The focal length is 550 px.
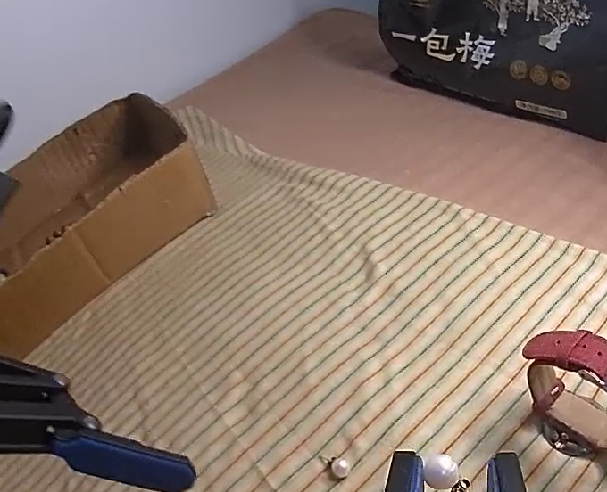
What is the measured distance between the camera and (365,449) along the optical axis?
23.8 centimetres

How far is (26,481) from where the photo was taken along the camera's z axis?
11.06 inches

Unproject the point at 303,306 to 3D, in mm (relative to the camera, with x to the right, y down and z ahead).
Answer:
(0, 35, 319)

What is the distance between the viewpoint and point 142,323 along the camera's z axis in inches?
13.63

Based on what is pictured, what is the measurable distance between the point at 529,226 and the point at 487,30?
0.195 m

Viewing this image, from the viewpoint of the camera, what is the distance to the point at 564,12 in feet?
1.171

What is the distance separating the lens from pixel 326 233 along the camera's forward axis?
1.193 ft

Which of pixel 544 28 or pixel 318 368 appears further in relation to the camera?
pixel 544 28

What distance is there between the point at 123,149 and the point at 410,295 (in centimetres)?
33.4

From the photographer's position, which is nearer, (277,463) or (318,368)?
(277,463)

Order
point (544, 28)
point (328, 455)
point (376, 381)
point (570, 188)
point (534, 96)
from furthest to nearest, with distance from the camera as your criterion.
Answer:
point (534, 96) > point (544, 28) > point (570, 188) > point (376, 381) > point (328, 455)

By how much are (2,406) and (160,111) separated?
30.2cm

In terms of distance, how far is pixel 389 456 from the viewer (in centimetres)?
23.2

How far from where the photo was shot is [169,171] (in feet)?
1.207

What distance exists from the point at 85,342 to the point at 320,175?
0.206m

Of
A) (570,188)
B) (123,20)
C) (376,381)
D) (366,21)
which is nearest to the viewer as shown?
(376,381)

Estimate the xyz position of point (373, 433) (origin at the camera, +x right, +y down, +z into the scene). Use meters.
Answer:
(0.031, 0.087, 0.243)

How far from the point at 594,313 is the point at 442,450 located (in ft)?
0.371

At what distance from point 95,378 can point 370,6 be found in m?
0.645

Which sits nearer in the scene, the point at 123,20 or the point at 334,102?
the point at 334,102

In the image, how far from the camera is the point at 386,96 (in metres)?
0.504

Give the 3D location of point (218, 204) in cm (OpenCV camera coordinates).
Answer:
(-6.7, -3.3, 42.3)

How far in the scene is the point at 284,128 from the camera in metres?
0.496
